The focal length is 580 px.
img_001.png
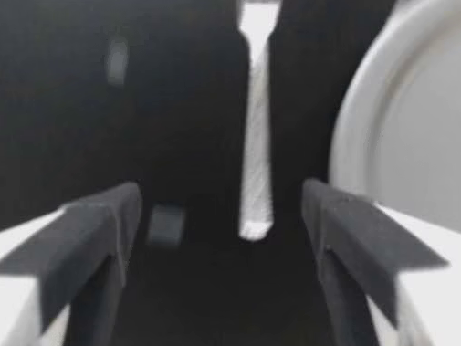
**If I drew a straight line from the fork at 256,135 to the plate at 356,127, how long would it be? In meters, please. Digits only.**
0.06

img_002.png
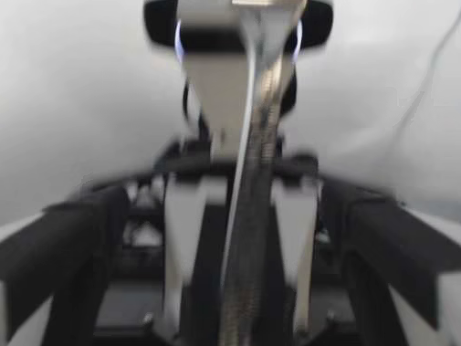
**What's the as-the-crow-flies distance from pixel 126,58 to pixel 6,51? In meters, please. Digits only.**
0.15

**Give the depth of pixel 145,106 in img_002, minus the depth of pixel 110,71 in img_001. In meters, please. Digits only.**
0.49

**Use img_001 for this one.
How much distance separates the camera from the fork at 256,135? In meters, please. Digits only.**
0.33

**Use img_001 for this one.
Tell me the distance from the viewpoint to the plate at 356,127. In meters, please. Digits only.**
0.33

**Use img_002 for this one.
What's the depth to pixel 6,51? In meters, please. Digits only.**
0.74

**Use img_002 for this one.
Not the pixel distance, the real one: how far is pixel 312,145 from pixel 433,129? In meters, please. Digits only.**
0.17

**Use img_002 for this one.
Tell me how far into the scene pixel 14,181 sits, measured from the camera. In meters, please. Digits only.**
0.82

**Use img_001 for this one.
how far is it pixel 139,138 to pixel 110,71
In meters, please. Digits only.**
0.04

